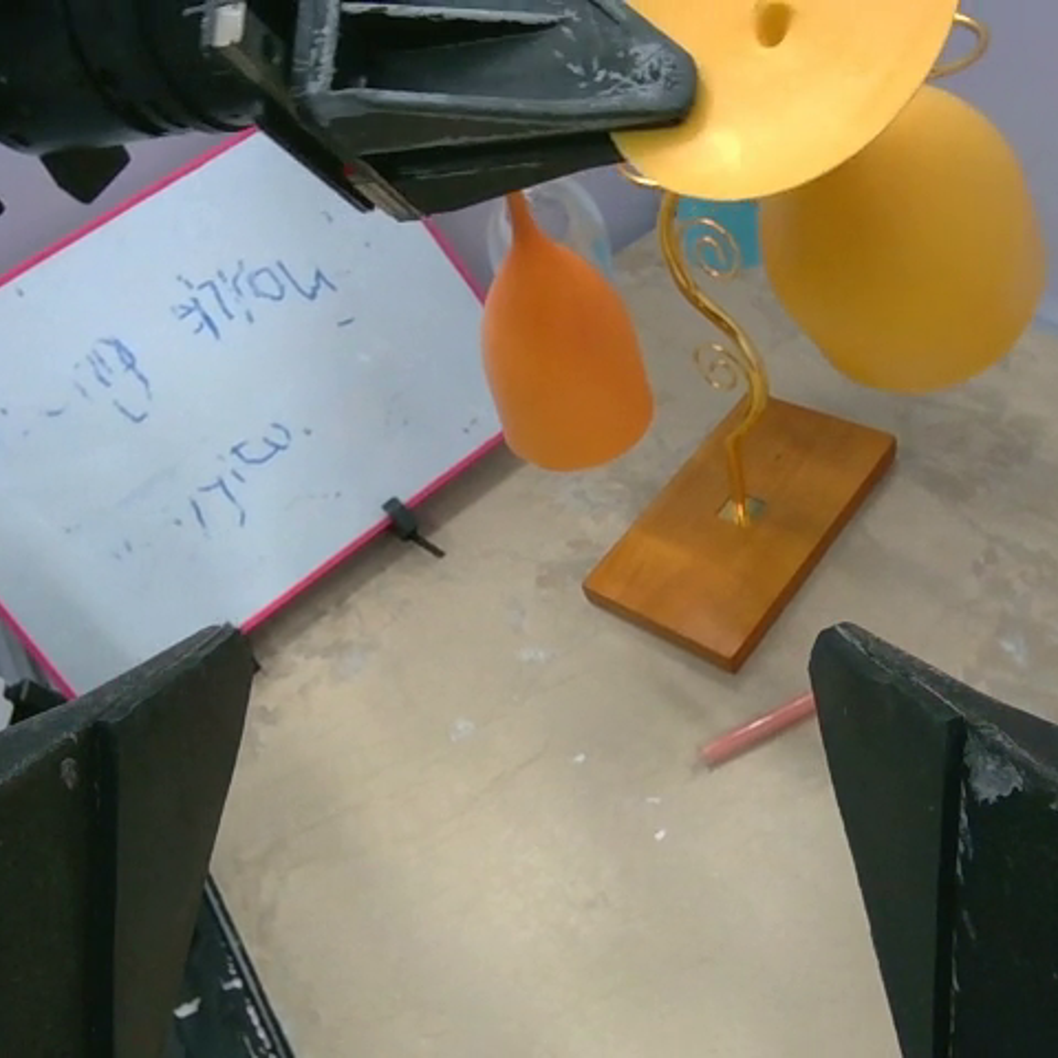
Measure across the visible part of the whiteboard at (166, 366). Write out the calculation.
Actual span ≈ 29.0 cm
Edges: (84, 232), (299, 584)
Span in the image = √((299 - 84)² + (584 - 232)²) = 412 px
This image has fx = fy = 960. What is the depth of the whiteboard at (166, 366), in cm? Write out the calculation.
Depth = focal length · actual span / span in the image = 960 · 29.0 / 412 = 67.6 cm
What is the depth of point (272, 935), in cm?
56.6
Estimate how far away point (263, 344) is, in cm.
70.3
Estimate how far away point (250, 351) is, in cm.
70.0
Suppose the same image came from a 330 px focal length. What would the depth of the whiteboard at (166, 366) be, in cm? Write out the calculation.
Depth = focal length · actual span / span in the image = 330 · 29.0 / 412 = 23.2 cm
